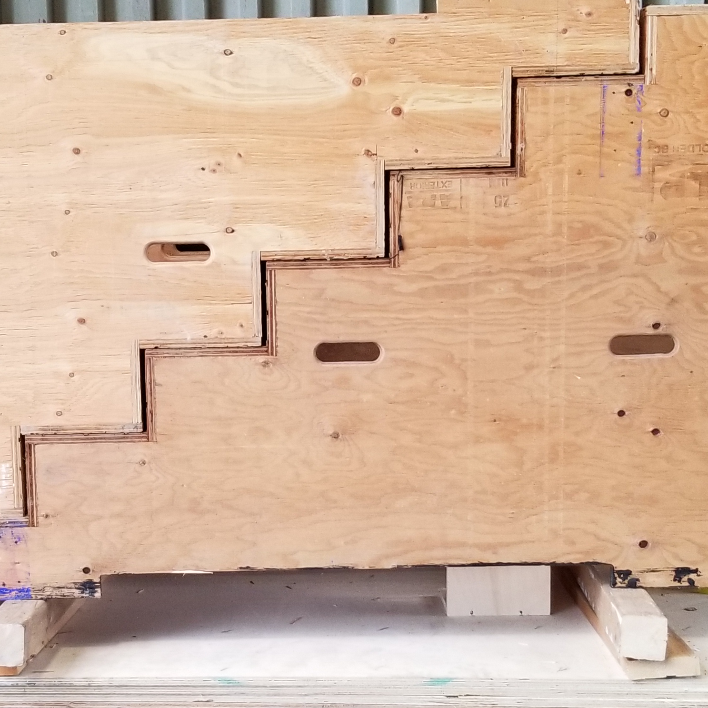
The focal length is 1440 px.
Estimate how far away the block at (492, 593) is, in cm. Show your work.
Edges: (445, 591), (550, 589)
Actual size ≈ 24.9 cm
Size in the image = √((550 − 445)² + (591 − 589)²) = 105 px
Depth = focal length × actual size ÷ size in the image = 1440 × 24.9 ÷ 105 = 341.5 cm
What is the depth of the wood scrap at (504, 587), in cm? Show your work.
Edges: (446, 591), (551, 589)
Actual size ≈ 24.9 cm
Size in the image = √((551 − 446)² + (591 − 589)²) = 105 px
Depth = focal length × actual size ÷ size in the image = 1440 × 24.9 ÷ 105 = 341.5 cm
